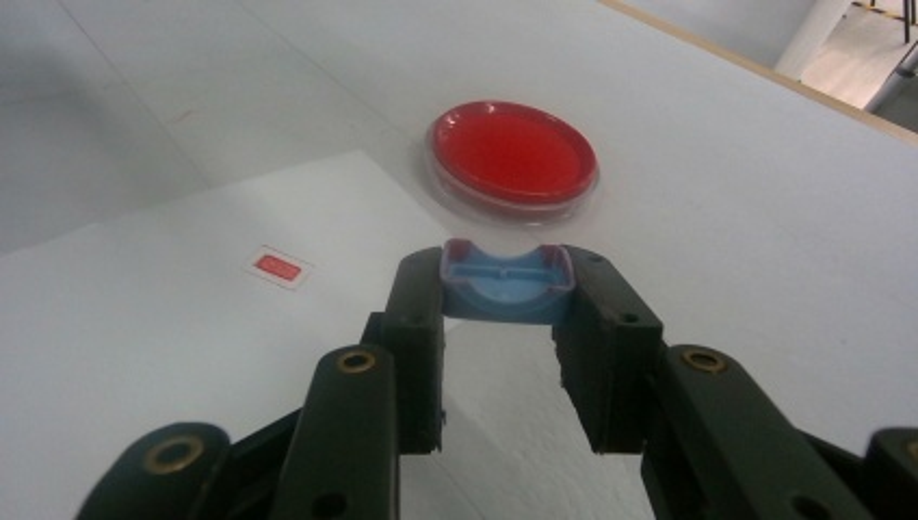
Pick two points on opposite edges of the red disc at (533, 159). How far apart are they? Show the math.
True size ≈ 7.4 cm
Endpoints: (434, 126), (594, 180)
Size in the image = √((594 - 434)² + (180 - 126)²) = 169 px
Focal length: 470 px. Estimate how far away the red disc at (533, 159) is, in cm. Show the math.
Distance = focal length · true size / size in the image = 470 · 7.4 / 169 = 20.6 cm
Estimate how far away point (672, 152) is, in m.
0.261
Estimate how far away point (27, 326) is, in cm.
13.2
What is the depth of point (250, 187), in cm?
18.6
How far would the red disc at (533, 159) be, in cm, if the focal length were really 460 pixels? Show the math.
Distance = focal length · true size / size in the image = 460 · 7.4 / 169 = 20.1 cm
